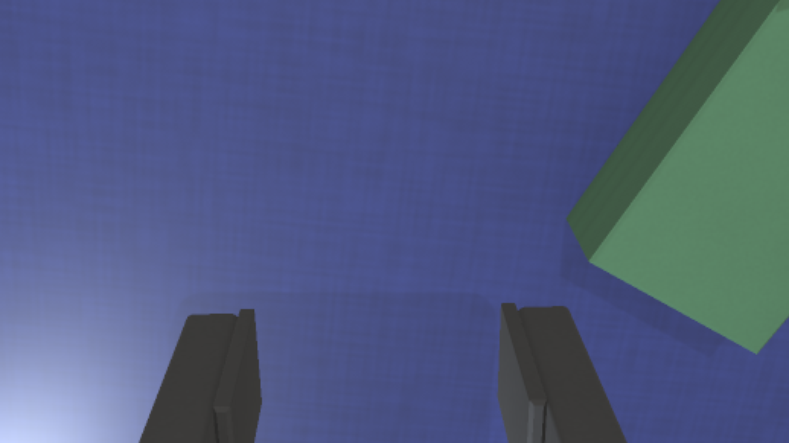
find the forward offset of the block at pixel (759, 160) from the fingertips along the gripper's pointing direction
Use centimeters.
The block at pixel (759, 160): 3.6 centimeters.
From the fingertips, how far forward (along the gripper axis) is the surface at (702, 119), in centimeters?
3.6 centimeters along the approach axis.
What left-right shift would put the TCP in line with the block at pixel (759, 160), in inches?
About 2.6 inches to the right, I think.
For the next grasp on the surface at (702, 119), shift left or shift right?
Right!
